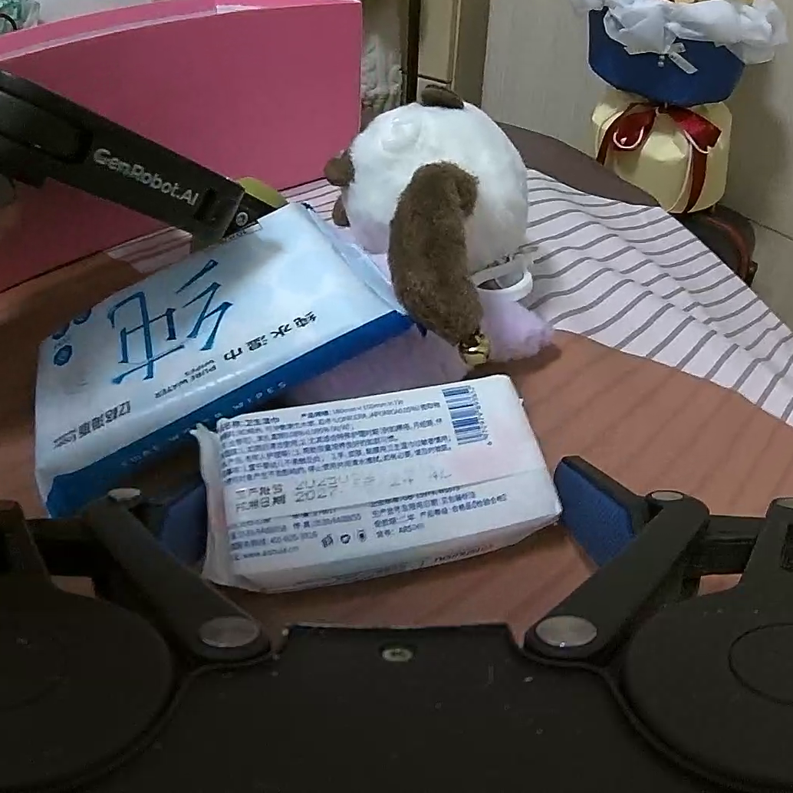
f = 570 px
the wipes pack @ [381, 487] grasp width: 4.3 cm
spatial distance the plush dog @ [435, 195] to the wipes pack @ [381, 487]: 8.3 cm
